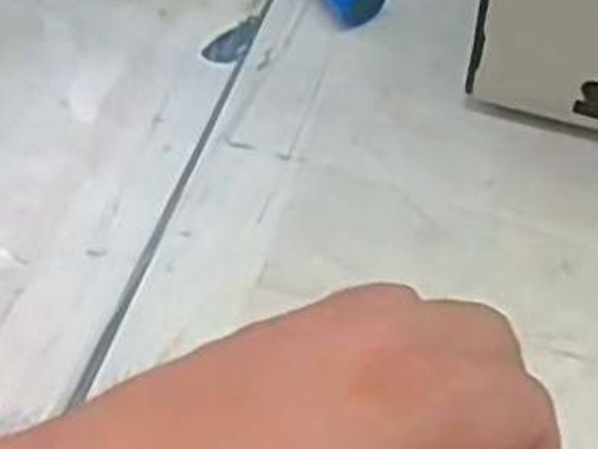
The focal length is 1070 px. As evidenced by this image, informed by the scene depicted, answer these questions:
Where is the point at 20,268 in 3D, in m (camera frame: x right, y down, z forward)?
(-0.097, 0.015, 0.378)

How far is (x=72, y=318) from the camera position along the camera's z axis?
0.366m

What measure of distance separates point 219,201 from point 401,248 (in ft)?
0.225

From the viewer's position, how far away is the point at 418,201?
39.1cm

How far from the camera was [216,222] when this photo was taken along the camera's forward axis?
388mm

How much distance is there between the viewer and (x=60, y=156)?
1.326ft

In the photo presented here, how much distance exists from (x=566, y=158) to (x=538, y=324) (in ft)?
0.240

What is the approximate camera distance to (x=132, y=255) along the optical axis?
381mm

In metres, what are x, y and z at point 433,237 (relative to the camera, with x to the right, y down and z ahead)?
(0.048, 0.005, 0.383)

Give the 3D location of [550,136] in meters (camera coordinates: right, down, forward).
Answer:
(0.096, -0.033, 0.406)

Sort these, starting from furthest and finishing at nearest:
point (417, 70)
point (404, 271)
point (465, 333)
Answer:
point (417, 70) → point (404, 271) → point (465, 333)

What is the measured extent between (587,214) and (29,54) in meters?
0.226

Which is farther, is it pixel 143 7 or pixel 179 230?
pixel 143 7

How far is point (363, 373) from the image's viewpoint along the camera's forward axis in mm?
238

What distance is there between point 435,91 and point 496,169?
0.043 m

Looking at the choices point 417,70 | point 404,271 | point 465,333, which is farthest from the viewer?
point 417,70

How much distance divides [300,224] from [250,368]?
0.488ft

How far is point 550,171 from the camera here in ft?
1.303

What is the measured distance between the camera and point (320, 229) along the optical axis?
38.6 centimetres

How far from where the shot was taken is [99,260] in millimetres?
380

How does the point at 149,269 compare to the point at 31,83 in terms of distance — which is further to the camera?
the point at 31,83
